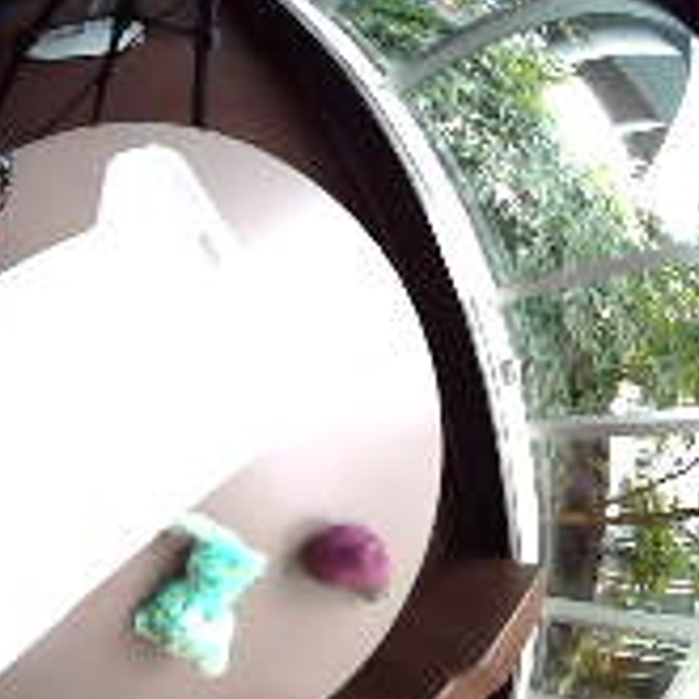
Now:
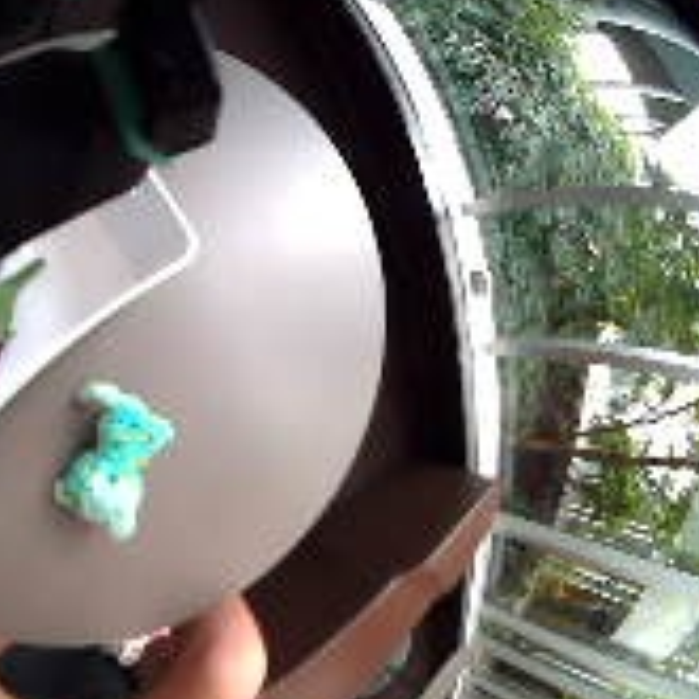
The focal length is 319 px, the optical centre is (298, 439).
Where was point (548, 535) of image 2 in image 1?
[590, 611]
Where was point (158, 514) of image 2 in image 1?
[249, 648]
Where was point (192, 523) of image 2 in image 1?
[272, 650]
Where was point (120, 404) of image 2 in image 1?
[218, 540]
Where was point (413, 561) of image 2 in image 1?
[466, 662]
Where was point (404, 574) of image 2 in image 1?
[459, 676]
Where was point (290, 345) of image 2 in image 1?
[364, 468]
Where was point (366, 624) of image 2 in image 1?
out of view
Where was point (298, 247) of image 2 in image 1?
[368, 373]
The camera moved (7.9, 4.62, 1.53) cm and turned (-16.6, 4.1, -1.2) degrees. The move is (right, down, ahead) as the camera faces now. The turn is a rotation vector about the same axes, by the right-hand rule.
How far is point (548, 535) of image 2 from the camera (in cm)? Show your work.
Match in image 1: (590, 611)
Lens distortion: too large to triangulate
Depth by eye: about 166.9 cm
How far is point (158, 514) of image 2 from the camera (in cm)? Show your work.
Match in image 1: (249, 648)
Lens distortion: too large to triangulate
Depth by eye: about 39.5 cm
